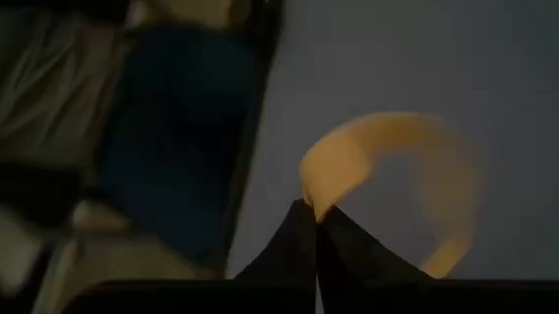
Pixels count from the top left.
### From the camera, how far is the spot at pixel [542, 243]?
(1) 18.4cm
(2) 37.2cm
(1)

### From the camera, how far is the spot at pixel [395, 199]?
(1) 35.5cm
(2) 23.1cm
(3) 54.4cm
(2)

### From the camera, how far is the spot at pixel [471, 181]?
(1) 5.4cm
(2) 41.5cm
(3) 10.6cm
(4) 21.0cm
(4)

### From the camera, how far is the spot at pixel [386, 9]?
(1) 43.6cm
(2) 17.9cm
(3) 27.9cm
(3)

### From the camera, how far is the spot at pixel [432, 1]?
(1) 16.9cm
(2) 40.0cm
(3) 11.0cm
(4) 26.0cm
(4)

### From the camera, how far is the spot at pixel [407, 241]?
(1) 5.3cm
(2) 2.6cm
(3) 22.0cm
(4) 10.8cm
(3)

